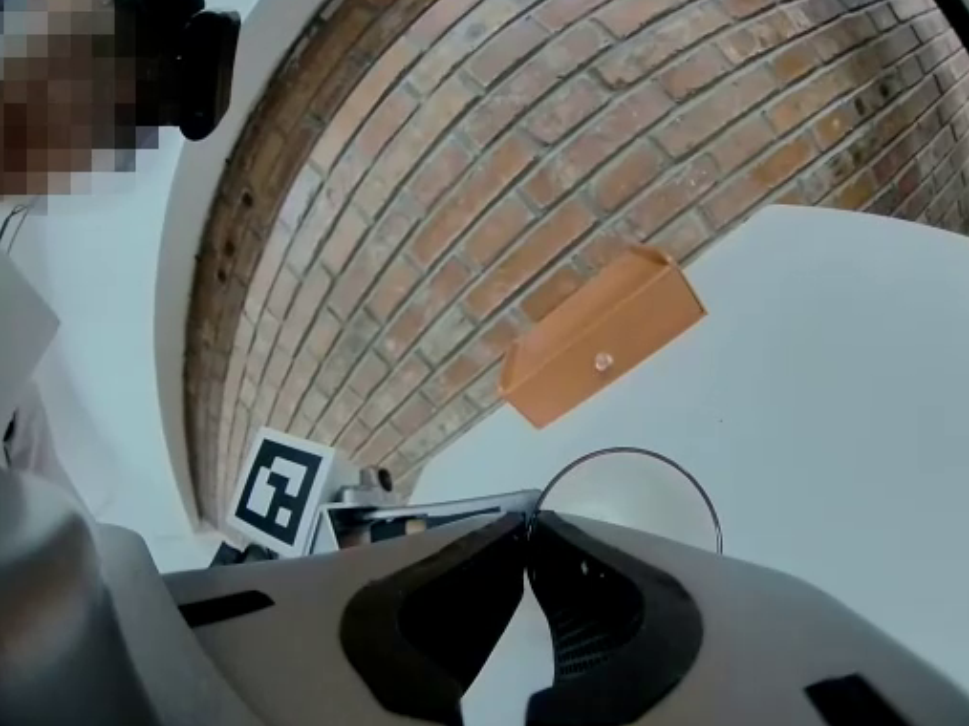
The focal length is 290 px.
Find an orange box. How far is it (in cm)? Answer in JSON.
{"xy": [602, 337], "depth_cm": 29.5}
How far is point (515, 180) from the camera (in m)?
0.344
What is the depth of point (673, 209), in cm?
34.2
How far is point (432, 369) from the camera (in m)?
0.499
